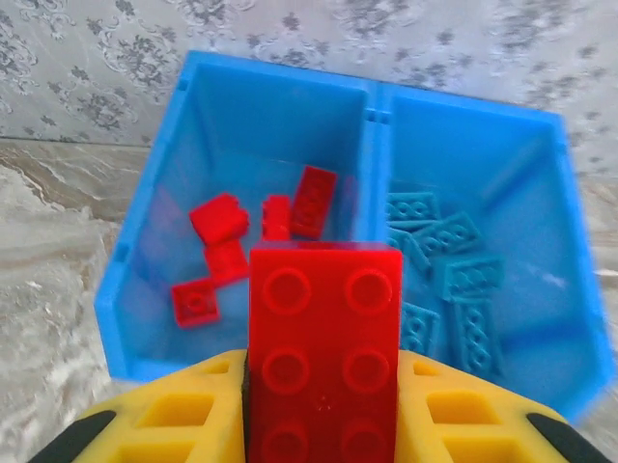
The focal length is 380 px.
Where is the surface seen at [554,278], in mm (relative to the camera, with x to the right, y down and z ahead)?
(174, 33, 271)

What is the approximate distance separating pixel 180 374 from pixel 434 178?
34.3 cm

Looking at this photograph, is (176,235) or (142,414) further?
(176,235)

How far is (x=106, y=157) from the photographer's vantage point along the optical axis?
0.374 metres

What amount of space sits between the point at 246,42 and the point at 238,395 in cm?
28.4

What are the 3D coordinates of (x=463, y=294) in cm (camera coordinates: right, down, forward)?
(12.8, 5.4, 32.3)

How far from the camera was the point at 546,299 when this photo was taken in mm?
275

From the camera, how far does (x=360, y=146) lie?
0.901 ft

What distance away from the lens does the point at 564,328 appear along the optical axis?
0.253 m

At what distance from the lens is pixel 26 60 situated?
0.998ft

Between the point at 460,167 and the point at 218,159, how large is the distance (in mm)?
233

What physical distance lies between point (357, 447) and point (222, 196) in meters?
0.278

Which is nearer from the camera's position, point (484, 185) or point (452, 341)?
point (452, 341)

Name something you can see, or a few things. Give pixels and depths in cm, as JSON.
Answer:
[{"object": "red brick", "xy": [323, 346], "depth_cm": 7.4}, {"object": "divider", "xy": [372, 125], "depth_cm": 28.0}]

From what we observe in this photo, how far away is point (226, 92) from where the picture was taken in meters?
0.306

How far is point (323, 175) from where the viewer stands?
1.178ft

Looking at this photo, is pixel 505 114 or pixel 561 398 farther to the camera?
pixel 505 114

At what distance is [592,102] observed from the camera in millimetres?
343
